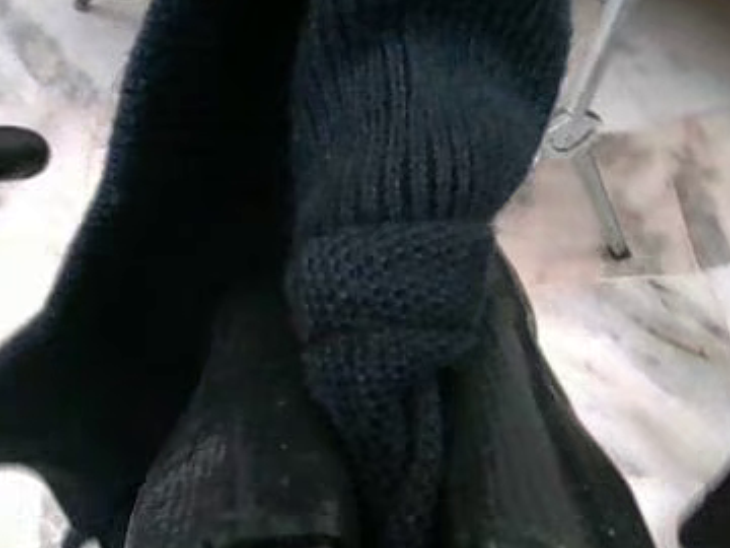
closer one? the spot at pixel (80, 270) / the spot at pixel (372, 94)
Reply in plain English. That's the spot at pixel (372, 94).
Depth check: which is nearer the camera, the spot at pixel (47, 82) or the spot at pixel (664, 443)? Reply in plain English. It looks like the spot at pixel (664, 443) is nearer.
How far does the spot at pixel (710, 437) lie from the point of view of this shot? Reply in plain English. 1023mm, roughly.
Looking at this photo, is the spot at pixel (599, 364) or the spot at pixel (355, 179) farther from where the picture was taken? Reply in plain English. The spot at pixel (599, 364) is deeper.
